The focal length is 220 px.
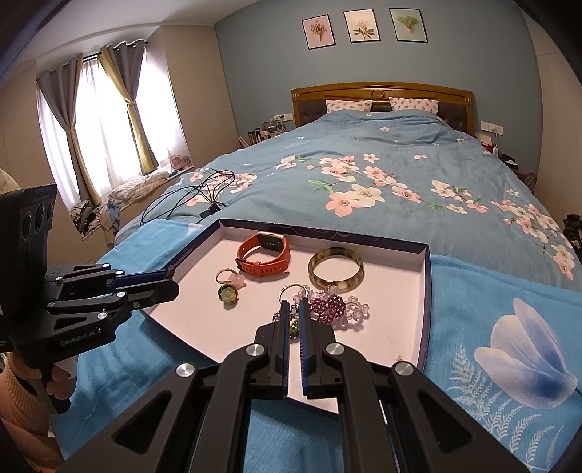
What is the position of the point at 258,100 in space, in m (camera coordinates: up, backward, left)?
(1.809, -2.199, 0.398)

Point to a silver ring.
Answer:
(288,291)

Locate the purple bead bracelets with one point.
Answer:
(327, 303)

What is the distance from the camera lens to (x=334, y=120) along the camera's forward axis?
62.39 inches

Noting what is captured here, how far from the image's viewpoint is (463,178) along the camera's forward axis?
62.4cm

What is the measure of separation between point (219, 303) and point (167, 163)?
2.74 metres

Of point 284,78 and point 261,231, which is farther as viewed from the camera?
point 284,78

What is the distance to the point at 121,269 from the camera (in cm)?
32.9

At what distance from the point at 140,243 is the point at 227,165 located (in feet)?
2.74

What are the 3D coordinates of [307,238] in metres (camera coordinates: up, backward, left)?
(0.016, -0.278, -0.019)

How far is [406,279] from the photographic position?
217 mm

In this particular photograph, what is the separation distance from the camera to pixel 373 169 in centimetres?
68.0

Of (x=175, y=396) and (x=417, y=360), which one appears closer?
(x=175, y=396)

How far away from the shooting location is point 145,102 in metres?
1.67

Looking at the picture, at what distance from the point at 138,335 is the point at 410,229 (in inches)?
18.68

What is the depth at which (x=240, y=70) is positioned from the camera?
2001mm

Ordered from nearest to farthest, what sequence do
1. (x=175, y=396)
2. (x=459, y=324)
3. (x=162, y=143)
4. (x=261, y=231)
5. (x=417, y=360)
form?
(x=175, y=396)
(x=417, y=360)
(x=459, y=324)
(x=261, y=231)
(x=162, y=143)

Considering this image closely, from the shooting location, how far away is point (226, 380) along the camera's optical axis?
0.06 meters

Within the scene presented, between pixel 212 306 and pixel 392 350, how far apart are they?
0.620 ft
